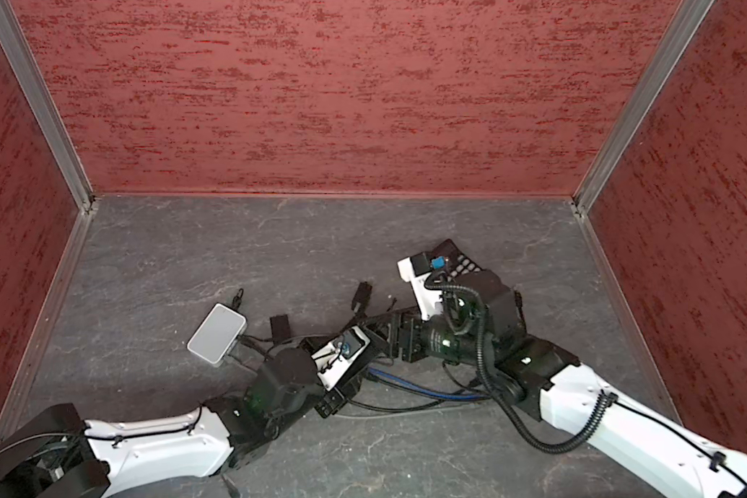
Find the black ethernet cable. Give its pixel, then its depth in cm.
(247, 338), 98.0 cm
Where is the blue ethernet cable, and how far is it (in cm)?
(390, 377), 94.7 cm
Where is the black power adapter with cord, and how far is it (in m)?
(279, 325), 1.007 m
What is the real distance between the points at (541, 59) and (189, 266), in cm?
81.4
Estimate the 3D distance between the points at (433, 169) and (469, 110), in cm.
16.9
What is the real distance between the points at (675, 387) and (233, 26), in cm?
105.7
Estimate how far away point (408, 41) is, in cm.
96.4
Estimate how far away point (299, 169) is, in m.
1.217
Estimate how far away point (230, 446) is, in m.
0.597
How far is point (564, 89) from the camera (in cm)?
105.2
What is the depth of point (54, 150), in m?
1.136
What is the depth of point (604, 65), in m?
1.018
